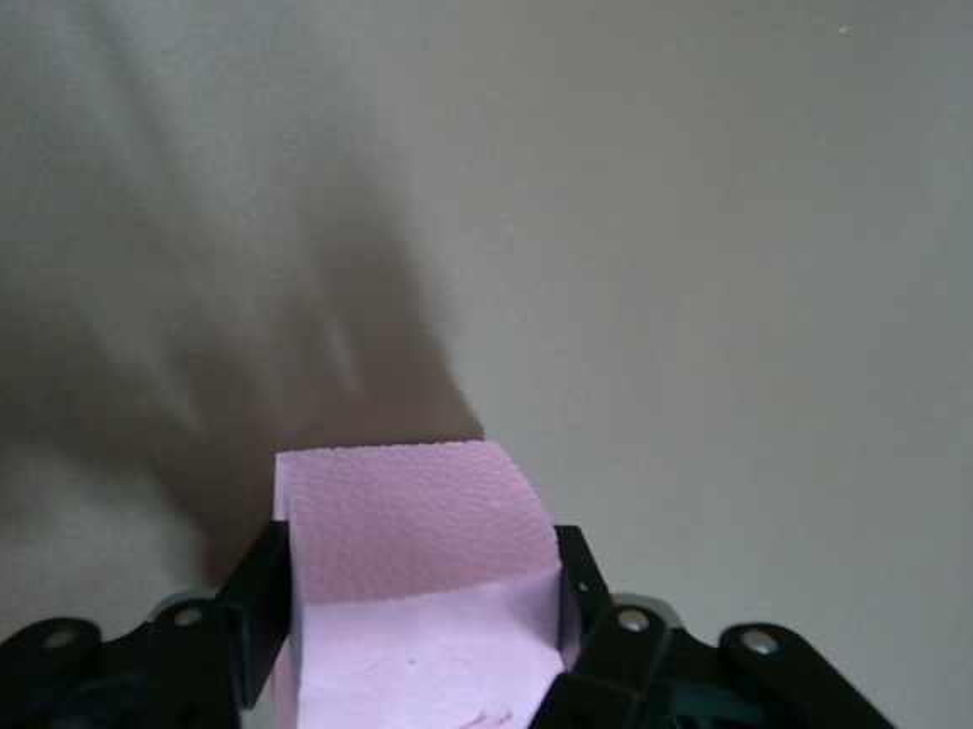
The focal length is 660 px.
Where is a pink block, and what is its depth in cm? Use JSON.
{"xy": [428, 568], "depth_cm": 12.7}
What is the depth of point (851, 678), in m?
0.323
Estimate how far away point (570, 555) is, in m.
0.141
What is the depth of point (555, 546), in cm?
13.9
